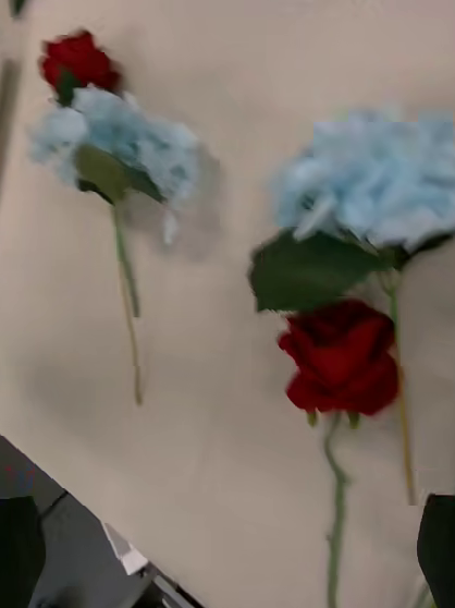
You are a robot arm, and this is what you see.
Q: Along the viewing direction, how far away is point (155, 511)? (Unit: cm)
A: Point (155, 511) lies at roughly 46.4 centimetres from the camera.
Q: From the camera, how far is point (205, 338)? (Unit: cm)
A: The range from the camera to point (205, 338) is 42.4 centimetres.
Q: Say which is nearer to the lens: point (4, 456) or point (222, 342).
A: Point (4, 456) and point (222, 342) differ in depth, and the closer of them is point (222, 342).
Q: Report the depth value at point (147, 461). (Unit: cm)
A: Point (147, 461) lies at roughly 46.9 centimetres from the camera.
Q: Between point (181, 218) and point (414, 444), which is at greater depth?
A: Of point (181, 218) and point (414, 444), the one sitting further away is point (181, 218).
Q: what's the real distance point (205, 338) to point (4, 456)
(Unit: cm)
A: The distance from point (205, 338) to point (4, 456) is 201.2 centimetres.
